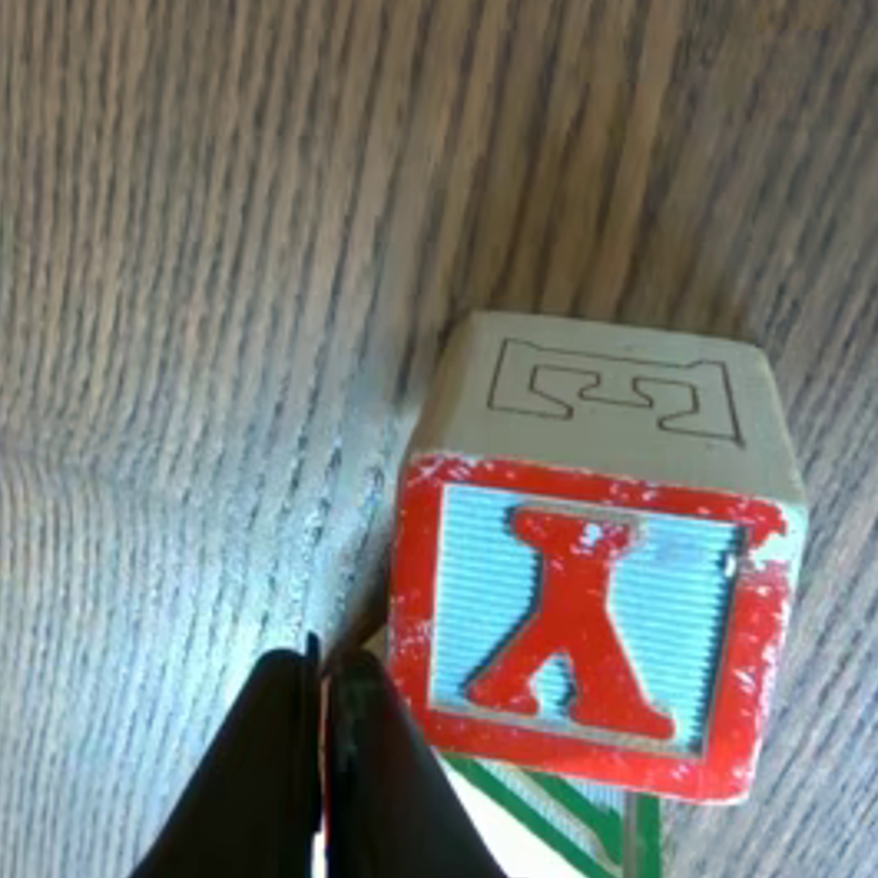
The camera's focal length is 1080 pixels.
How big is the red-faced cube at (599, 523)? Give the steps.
True size ≈ 4.0 cm
Edges: (550, 769), (638, 330)
Size in pixels = √((638 - 550)² + (769 - 330)²) = 448 px
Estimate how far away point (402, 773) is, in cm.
6.9
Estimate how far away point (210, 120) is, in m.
0.110
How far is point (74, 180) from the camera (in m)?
0.117
